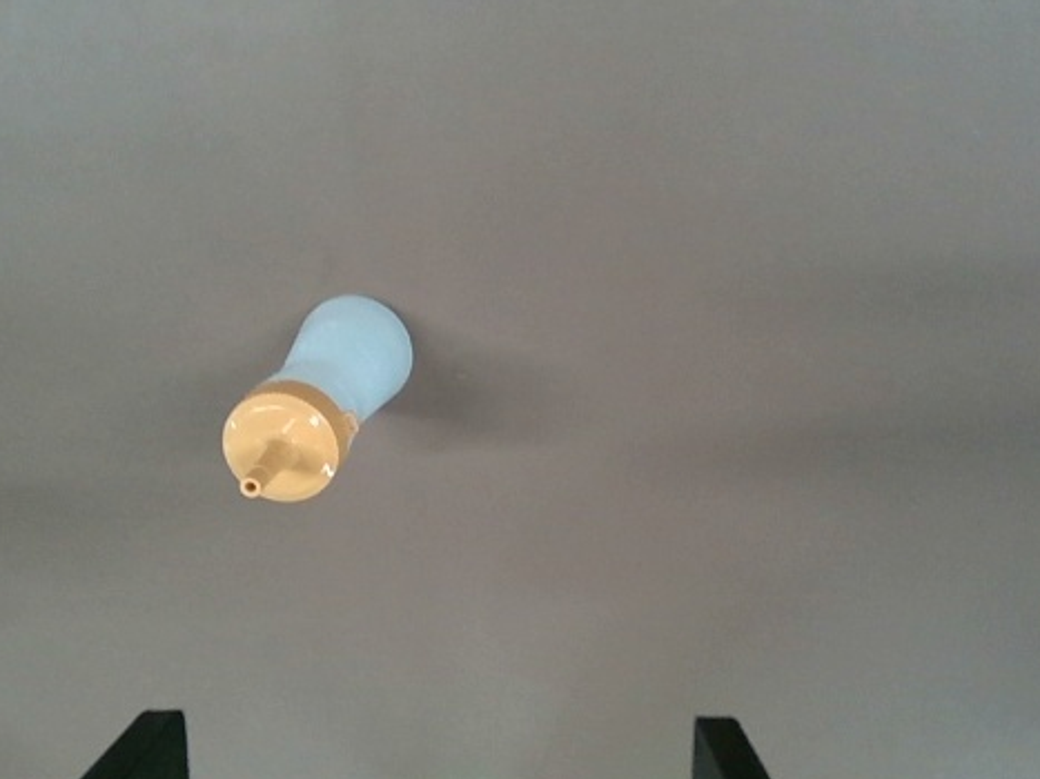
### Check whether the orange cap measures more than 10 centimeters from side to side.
no

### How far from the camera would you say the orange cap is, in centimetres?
37.7

